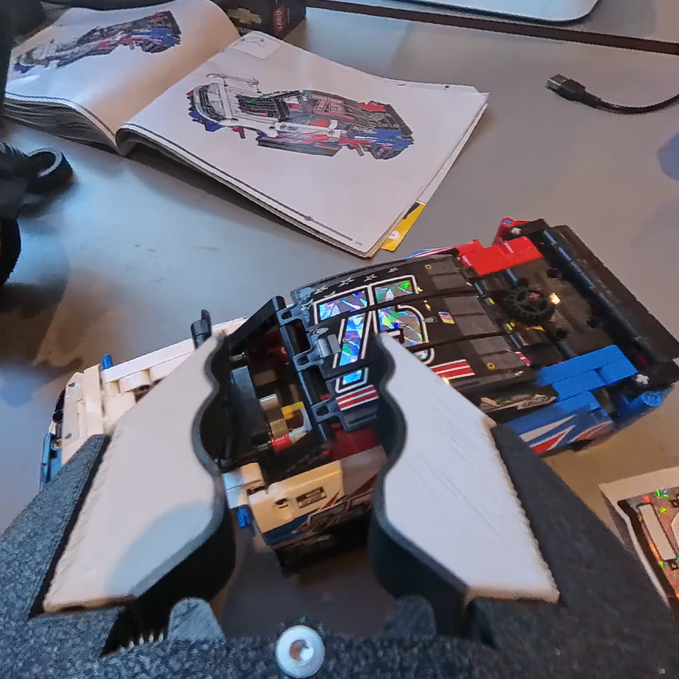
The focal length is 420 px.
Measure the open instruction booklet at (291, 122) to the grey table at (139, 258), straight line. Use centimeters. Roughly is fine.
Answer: The distance is about 18 cm.
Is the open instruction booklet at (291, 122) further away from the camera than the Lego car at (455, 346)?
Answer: yes
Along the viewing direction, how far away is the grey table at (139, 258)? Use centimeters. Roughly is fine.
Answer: About 31 cm from the camera.
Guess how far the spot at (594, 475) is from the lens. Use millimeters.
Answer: The spot at (594, 475) sits about 215 mm away.
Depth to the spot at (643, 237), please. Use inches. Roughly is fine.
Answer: The camera is 12 in from the spot at (643, 237).
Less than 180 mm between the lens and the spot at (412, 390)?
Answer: yes
